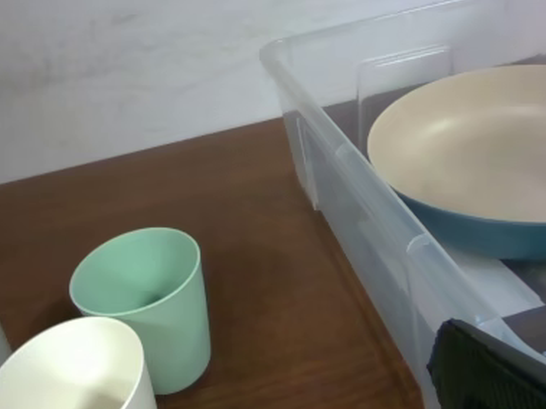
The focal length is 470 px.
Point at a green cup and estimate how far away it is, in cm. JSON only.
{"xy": [137, 277], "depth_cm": 31.9}
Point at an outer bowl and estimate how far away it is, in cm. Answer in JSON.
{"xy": [522, 151], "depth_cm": 38.5}
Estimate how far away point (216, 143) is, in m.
0.602
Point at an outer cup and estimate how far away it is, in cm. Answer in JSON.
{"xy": [71, 392], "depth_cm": 25.5}
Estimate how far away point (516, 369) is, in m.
0.072
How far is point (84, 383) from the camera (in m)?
0.256
